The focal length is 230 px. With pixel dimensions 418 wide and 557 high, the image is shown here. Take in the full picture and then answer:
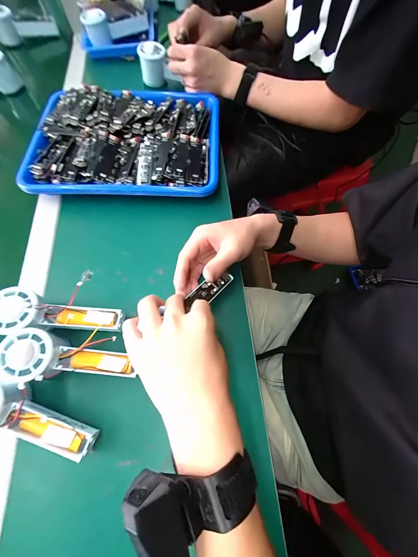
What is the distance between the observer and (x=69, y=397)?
297mm

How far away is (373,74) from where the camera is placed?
36.9 cm

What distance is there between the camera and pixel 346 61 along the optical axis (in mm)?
392

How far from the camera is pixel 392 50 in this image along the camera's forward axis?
0.340m

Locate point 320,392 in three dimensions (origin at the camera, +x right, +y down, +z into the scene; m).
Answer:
(0.175, 0.178, 0.365)

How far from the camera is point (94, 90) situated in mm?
447

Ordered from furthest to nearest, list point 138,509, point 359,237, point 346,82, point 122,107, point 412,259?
point 122,107 → point 346,82 → point 359,237 → point 412,259 → point 138,509

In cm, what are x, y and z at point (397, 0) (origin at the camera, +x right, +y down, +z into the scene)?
(25.2, -37.2, 31.2)

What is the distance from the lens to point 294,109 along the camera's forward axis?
0.466 meters

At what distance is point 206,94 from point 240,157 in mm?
157

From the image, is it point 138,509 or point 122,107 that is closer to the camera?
point 138,509

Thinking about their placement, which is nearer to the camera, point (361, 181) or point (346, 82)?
point (346, 82)

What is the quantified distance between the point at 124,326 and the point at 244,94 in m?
0.505

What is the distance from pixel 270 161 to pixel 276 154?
0.067ft

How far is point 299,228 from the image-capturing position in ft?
1.232

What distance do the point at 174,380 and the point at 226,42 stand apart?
739mm

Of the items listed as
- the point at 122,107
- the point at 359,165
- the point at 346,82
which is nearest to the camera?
the point at 346,82

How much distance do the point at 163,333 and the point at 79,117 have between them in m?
0.443

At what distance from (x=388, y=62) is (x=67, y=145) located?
1.745 ft

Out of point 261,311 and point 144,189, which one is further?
point 261,311

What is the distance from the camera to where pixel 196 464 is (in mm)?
173

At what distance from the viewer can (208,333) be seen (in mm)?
203

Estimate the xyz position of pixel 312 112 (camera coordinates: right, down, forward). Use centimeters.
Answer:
(20.4, -32.8, 46.2)
